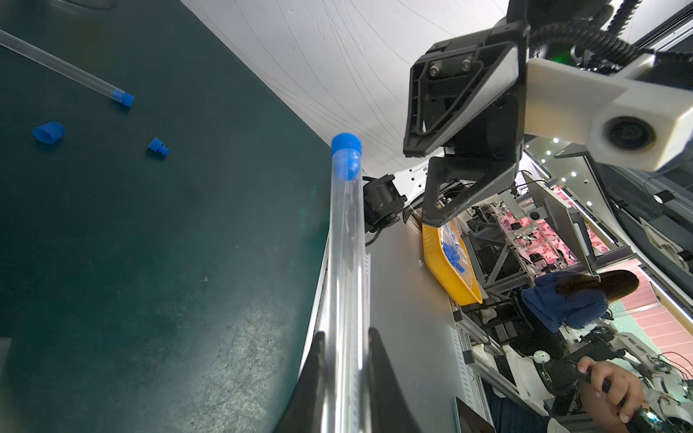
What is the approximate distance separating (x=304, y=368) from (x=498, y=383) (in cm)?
87.1

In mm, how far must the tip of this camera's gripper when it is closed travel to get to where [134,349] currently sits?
237

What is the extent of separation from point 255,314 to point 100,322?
5.77 inches

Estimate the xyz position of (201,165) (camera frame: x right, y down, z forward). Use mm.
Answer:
(-215, -63, 373)

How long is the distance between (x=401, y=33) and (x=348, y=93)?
18.5 cm

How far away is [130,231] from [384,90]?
63.1 cm

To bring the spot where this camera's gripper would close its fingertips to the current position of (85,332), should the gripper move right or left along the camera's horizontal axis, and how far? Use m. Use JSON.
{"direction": "left", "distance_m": 0.217}

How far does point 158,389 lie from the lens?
218 millimetres

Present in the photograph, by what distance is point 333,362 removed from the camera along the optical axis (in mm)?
86

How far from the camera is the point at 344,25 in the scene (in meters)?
0.597

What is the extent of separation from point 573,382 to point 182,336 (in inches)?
39.97

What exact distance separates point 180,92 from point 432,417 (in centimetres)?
70.8

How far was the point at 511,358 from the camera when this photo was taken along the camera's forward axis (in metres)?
0.824

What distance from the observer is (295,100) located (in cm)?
70.7

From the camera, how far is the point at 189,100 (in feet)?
1.382

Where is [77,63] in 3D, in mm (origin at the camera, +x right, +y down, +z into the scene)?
(-344, -176, 314)

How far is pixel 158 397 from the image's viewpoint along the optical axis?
0.707 feet

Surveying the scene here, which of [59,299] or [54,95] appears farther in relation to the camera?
[54,95]

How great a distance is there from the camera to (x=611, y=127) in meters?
0.145

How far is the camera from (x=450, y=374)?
0.572 meters

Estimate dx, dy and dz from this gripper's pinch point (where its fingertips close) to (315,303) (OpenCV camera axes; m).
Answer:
(-0.043, 0.094, 0.299)

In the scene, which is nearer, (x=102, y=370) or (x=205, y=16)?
(x=102, y=370)

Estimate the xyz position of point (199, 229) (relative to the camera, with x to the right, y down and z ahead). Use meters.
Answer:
(-0.187, 0.026, 0.319)

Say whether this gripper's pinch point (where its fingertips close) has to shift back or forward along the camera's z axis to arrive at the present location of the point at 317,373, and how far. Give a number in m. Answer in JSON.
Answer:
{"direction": "back", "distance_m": 0.022}

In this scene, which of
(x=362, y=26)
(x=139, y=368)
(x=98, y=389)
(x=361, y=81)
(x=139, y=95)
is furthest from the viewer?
(x=361, y=81)

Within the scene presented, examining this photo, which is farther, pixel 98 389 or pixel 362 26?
pixel 362 26

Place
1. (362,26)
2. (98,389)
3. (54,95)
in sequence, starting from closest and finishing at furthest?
(98,389) → (54,95) → (362,26)
